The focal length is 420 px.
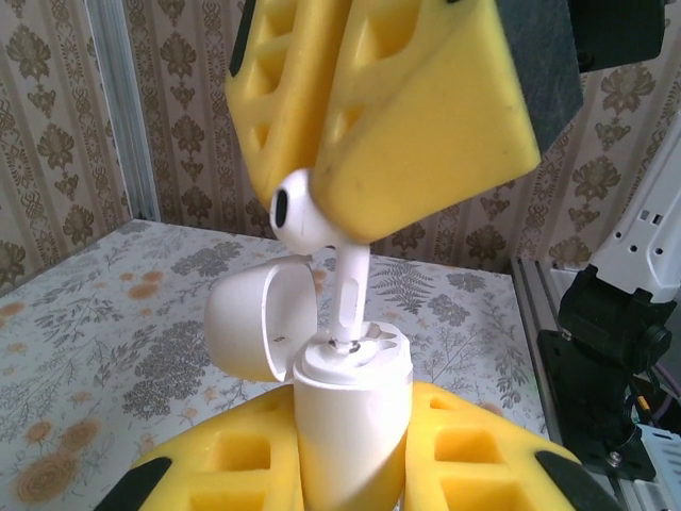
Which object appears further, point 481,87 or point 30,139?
point 30,139

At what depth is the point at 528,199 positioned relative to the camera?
680 mm

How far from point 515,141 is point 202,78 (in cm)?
76.0

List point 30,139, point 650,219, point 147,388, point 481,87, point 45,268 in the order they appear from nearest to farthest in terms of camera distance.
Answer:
1. point 481,87
2. point 650,219
3. point 147,388
4. point 30,139
5. point 45,268

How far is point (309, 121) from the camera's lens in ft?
0.26

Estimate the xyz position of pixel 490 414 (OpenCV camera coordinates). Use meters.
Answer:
(0.027, 0.030, 0.077)

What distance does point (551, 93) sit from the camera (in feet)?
0.24

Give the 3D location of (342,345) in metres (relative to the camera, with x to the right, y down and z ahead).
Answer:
(0.000, 0.016, 0.075)

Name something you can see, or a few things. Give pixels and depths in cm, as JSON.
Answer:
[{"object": "charging case", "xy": [351, 421], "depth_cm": 6.8}]

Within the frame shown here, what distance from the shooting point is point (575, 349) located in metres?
0.43

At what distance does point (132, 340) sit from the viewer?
502 millimetres

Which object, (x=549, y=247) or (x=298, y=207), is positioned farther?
(x=549, y=247)

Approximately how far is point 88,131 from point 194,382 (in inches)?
20.65

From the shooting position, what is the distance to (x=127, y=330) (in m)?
0.52

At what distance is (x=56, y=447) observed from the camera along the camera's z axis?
0.37 m

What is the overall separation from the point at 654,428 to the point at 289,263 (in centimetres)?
50.1

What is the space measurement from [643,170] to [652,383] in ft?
1.08

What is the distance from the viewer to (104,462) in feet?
1.19
